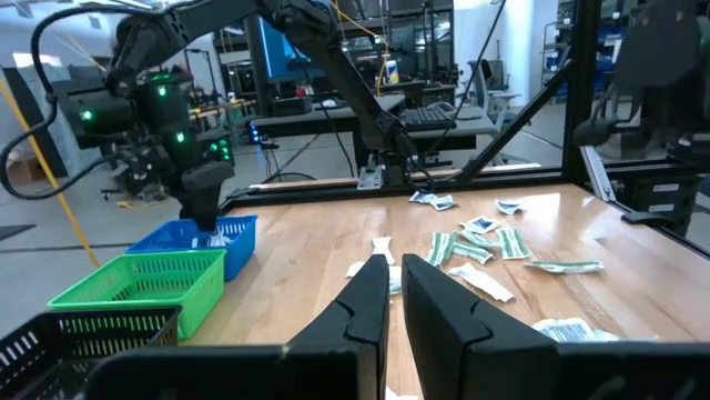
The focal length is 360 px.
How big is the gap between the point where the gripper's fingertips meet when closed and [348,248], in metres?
0.444

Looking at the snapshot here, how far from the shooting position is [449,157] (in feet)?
3.464

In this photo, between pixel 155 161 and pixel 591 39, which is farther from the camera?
pixel 591 39

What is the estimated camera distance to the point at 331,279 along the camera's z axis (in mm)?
469

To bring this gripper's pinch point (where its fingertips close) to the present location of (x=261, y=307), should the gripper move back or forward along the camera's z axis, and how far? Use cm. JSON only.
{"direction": "forward", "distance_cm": 31.4}

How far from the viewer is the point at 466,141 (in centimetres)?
104.3

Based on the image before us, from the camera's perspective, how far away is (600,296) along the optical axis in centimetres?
37.8

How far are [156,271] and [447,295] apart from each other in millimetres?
491

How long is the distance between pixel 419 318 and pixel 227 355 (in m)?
0.057

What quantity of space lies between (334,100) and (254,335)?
1055 millimetres

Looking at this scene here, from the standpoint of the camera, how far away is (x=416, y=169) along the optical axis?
79.4cm

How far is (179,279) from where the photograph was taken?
1.523 feet

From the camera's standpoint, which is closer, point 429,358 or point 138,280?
point 429,358

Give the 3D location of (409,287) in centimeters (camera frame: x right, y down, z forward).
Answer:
(1.3, 2.1, 9.0)

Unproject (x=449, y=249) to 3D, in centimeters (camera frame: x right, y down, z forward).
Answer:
(12.9, 6.4, 50.4)

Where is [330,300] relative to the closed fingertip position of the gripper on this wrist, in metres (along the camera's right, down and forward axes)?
(-0.043, 0.095, 0.315)

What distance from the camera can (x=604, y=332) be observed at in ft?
1.065

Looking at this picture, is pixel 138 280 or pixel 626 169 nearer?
pixel 138 280

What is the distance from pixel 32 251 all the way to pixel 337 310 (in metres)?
3.424

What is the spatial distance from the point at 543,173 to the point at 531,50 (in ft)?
11.876

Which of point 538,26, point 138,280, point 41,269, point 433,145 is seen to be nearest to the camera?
point 138,280

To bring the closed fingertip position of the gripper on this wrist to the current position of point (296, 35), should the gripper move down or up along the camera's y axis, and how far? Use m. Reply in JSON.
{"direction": "up", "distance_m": 0.283}

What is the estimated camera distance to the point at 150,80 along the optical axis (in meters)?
0.426

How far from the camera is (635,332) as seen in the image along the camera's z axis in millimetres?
323

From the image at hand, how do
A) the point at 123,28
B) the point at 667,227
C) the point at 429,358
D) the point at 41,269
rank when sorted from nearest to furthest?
1. the point at 429,358
2. the point at 123,28
3. the point at 667,227
4. the point at 41,269

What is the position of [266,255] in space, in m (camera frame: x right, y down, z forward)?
(-0.141, 0.079, 0.557)

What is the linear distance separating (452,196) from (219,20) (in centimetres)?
50.3
